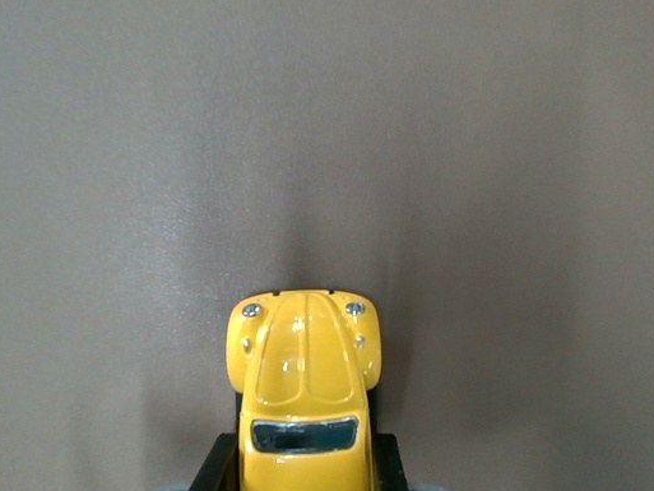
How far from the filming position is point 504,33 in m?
0.171

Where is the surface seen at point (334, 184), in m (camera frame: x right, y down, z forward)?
(0.003, -0.020, 0.169)

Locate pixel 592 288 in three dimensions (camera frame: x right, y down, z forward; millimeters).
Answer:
(94, 15, 171)

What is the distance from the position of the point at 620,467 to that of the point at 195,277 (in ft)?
0.544

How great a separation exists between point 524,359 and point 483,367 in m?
0.015

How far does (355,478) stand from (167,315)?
81mm

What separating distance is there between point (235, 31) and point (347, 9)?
38 mm

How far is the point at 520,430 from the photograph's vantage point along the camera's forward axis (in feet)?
0.558

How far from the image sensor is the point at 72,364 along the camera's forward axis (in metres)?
0.164

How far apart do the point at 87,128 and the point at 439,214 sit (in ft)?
0.396

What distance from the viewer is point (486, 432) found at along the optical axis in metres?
0.170

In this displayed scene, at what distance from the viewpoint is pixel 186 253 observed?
0.166m

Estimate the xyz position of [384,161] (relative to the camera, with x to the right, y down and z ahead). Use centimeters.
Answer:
(2.0, -2.8, 16.9)

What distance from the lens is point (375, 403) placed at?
0.551 feet

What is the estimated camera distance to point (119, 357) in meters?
0.165

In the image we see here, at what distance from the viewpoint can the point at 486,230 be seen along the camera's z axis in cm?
17.0

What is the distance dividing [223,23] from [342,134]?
53 millimetres

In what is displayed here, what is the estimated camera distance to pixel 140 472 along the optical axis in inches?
6.49
